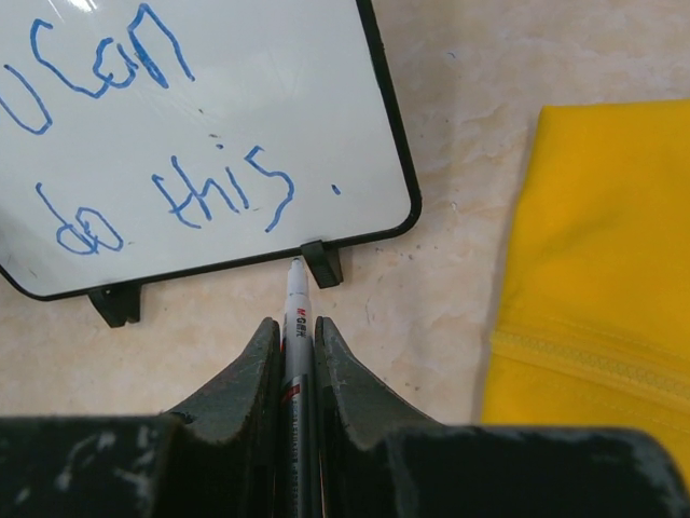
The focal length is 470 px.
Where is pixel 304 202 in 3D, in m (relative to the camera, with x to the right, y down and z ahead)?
(-0.022, -0.030, 0.247)

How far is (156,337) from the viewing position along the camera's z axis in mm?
318

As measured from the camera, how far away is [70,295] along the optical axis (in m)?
0.322

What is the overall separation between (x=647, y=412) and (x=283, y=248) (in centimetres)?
18.9

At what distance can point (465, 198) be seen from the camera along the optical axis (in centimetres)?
28.3

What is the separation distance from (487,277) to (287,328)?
0.170 metres

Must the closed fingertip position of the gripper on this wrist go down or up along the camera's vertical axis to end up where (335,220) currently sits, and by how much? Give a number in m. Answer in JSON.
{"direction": "up", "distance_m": 0.042}

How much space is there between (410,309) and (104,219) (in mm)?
192

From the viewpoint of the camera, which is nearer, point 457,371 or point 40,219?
point 457,371

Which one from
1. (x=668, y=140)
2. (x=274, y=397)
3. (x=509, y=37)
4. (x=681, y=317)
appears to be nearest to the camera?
(x=274, y=397)

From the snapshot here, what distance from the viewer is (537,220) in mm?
243

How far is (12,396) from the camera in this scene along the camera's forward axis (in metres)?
0.340

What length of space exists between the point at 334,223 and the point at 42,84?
16.4 cm

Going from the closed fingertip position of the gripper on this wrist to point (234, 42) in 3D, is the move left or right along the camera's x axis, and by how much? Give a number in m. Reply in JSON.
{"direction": "left", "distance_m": 0.034}

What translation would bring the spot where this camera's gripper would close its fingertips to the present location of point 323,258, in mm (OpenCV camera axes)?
(2, -22, 114)

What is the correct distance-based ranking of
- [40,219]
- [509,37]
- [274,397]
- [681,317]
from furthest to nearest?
[509,37] > [40,219] > [681,317] > [274,397]

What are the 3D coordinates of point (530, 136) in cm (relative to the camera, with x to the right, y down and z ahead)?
(10.9, -7.2, 28.2)

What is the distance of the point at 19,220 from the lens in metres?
0.283

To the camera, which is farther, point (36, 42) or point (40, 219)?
point (40, 219)

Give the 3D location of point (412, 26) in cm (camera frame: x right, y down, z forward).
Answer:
(4.7, -16.3, 33.0)

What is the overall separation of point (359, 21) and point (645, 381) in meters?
0.191

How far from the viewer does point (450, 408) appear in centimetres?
25.5

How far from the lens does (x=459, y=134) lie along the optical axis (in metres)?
0.296

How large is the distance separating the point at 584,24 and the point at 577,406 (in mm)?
228

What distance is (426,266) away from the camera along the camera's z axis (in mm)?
278

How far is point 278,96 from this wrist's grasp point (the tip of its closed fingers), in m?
0.117

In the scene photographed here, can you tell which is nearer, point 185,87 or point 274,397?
point 274,397
